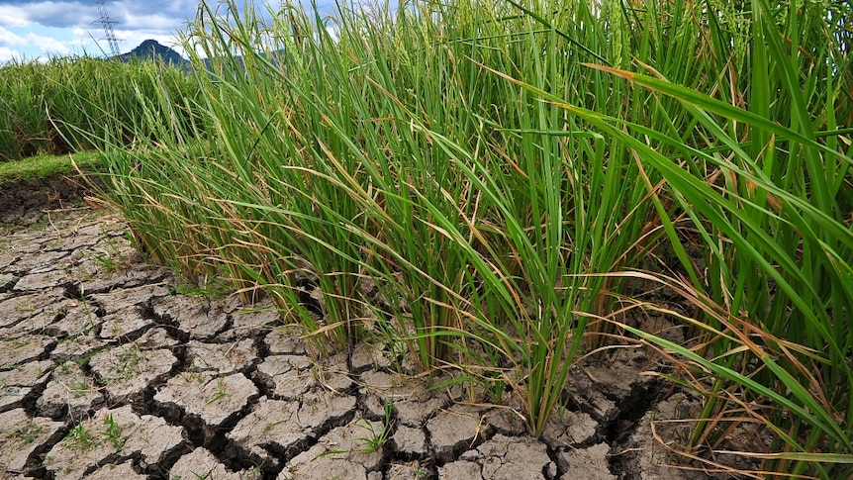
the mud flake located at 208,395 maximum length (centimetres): 17.0
